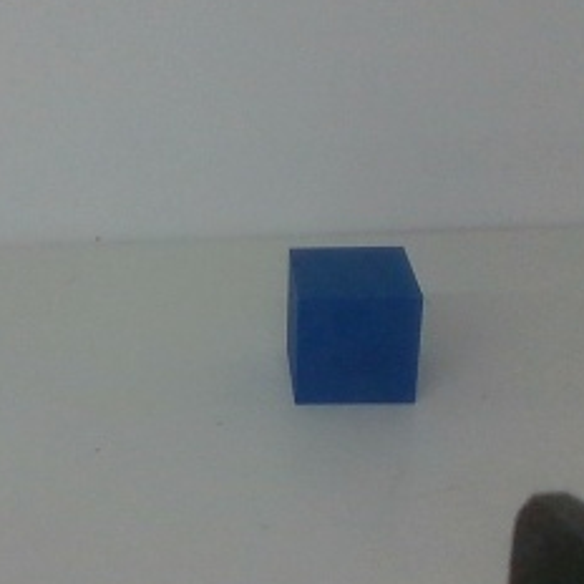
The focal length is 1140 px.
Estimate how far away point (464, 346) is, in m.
0.522
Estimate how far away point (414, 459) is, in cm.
44.4
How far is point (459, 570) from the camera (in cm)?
38.6
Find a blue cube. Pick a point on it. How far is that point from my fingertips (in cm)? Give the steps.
Where the fingertips would meet: pixel (183, 578), depth ≈ 11.9 cm
Blue cube: pixel (351, 285), depth ≈ 47.0 cm
Forward = object depth − fingertip depth = 47.0 − 11.9 = 35.1 cm
Right of the fingertips ≈ 8.0 cm
Down from the fingertips ≈ -3.7 cm
Total distance = √(forward² + right² + down²) = √(35.1² + 8.0² + (-3.7)²) = 36.2 cm
